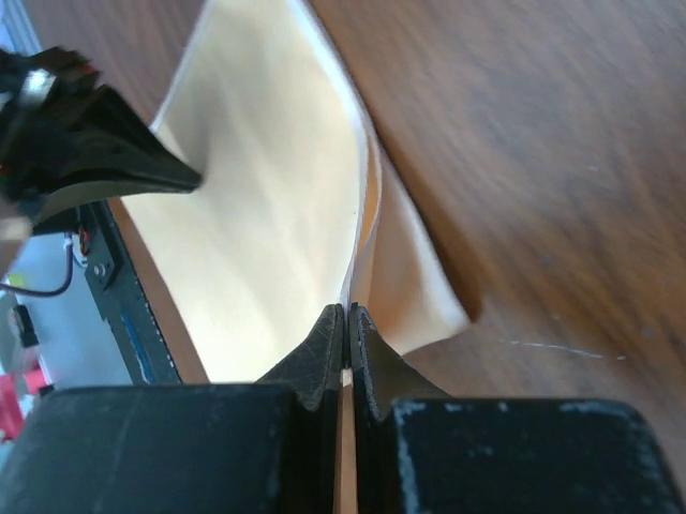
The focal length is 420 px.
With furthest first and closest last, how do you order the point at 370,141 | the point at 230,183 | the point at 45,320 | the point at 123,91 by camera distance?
the point at 45,320
the point at 123,91
the point at 230,183
the point at 370,141

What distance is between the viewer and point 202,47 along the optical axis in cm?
27.3

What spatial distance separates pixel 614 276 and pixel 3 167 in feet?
0.832

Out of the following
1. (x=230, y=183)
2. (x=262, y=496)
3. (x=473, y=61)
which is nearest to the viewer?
(x=262, y=496)

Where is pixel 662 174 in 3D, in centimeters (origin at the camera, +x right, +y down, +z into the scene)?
(9.6, -2.8, 12.9)

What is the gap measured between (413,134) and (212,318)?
0.225 meters

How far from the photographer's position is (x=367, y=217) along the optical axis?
204mm

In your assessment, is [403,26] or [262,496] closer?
[262,496]

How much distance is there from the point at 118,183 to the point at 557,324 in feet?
0.789

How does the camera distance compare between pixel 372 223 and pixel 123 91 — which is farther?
pixel 123 91

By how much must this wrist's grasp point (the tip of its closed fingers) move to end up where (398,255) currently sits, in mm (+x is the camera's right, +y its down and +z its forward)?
(23, -22, 47)

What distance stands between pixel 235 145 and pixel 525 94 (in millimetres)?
181

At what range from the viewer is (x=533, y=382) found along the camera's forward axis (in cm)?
17.0

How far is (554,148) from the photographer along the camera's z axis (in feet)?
0.484

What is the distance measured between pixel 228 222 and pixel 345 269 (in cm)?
10.9

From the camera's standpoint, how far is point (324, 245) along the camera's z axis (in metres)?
0.232

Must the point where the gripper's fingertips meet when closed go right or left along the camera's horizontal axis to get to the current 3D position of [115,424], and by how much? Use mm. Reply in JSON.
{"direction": "left", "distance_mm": 17}

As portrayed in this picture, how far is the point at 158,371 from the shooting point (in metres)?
0.426

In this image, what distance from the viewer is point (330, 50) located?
203mm

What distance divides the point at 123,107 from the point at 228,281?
130 mm

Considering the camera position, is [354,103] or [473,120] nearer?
[473,120]

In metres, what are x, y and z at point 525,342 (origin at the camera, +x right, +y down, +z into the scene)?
(0.070, 0.032, 0.169)

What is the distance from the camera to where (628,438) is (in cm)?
3.1

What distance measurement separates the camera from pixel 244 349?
12.18 inches

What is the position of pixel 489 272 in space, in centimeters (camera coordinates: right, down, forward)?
(5.7, 0.4, 17.3)

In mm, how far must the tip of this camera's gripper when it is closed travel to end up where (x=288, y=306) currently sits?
120

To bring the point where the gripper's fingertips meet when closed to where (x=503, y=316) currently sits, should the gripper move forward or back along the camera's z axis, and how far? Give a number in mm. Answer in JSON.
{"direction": "forward", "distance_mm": 23}
